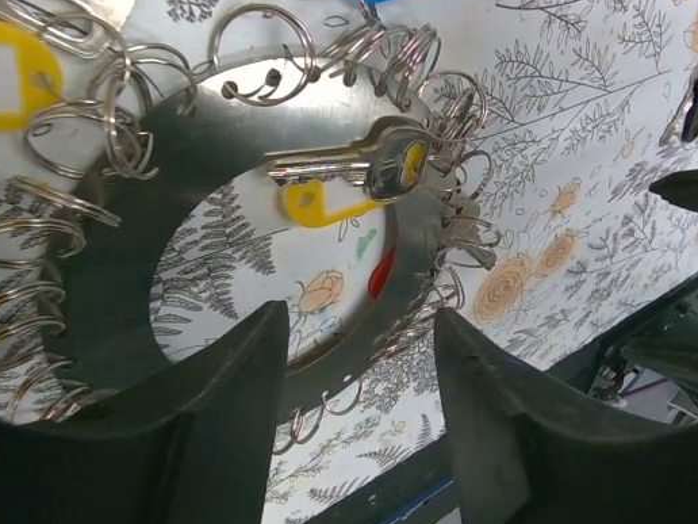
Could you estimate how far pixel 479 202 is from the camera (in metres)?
0.217

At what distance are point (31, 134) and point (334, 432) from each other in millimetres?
184

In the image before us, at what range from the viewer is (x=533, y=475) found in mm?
63

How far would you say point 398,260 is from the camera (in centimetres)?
20.3

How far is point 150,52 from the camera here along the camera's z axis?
0.384ft

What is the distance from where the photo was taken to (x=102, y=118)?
11.9 centimetres

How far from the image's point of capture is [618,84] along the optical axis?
0.231m

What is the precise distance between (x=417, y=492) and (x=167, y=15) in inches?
12.97

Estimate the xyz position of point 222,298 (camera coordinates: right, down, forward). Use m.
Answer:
(-0.039, 0.011, 0.167)

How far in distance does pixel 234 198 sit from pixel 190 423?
89mm

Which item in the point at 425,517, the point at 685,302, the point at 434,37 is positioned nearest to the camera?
the point at 434,37

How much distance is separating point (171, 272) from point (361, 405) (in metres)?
0.131

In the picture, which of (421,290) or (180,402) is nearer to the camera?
(180,402)

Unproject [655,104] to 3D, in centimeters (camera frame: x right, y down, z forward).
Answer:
(15.5, -7.9, 26.0)

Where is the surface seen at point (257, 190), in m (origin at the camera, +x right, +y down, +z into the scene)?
(-0.026, -0.021, 0.153)

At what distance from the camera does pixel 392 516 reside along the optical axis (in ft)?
1.155

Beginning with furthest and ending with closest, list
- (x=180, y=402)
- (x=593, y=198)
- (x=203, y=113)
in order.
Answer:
1. (x=593, y=198)
2. (x=203, y=113)
3. (x=180, y=402)

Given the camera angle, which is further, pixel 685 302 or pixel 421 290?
pixel 685 302

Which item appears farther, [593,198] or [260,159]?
[593,198]

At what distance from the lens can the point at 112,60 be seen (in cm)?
11.4

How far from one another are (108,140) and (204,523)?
8.6 centimetres

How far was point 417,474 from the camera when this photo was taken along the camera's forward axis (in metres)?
0.339

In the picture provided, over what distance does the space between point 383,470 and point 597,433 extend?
0.862 ft
